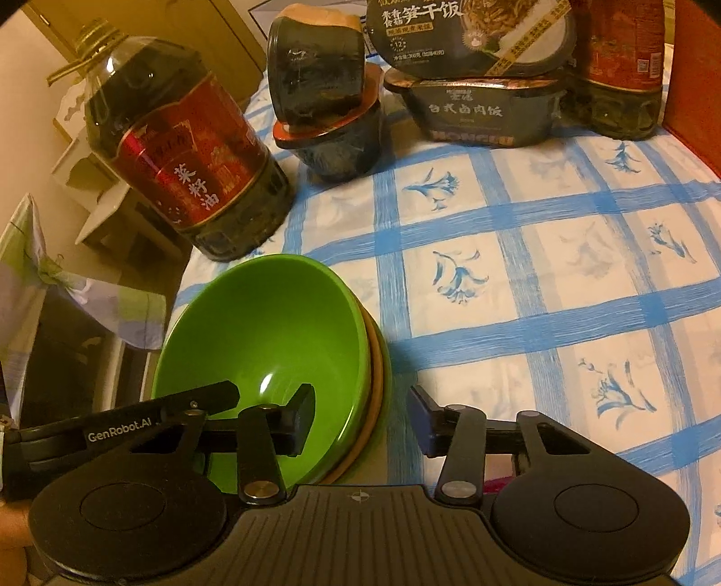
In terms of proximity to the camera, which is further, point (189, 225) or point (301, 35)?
point (189, 225)

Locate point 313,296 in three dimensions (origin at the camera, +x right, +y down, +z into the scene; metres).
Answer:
(-0.026, -0.008, 0.189)

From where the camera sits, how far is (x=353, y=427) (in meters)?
0.133

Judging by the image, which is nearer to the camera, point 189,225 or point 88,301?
point 189,225

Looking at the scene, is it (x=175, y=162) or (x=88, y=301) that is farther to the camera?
(x=88, y=301)

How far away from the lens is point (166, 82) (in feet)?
0.712

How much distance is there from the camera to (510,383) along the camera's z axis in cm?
22.2

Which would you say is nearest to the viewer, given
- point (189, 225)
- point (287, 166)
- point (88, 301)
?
point (189, 225)

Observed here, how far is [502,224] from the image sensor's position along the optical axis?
0.280 m

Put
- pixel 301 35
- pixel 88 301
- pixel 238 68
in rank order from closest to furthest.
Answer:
pixel 301 35
pixel 88 301
pixel 238 68

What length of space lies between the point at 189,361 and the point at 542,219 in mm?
313

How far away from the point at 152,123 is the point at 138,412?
256mm

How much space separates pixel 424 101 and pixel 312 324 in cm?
27.2

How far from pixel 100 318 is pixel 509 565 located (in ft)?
2.707

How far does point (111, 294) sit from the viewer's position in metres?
0.604

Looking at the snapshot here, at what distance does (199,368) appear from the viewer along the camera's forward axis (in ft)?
0.711

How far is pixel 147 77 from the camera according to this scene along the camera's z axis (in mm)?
204

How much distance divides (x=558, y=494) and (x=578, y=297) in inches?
8.93

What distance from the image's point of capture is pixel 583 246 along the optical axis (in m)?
0.241

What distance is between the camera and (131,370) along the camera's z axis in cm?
70.2

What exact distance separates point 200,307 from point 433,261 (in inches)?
7.67

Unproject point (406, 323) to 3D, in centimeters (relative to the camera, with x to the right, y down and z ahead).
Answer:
(3.8, 1.0, 27.4)

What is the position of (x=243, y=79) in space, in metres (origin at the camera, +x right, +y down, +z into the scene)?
(-0.581, -1.147, 1.307)
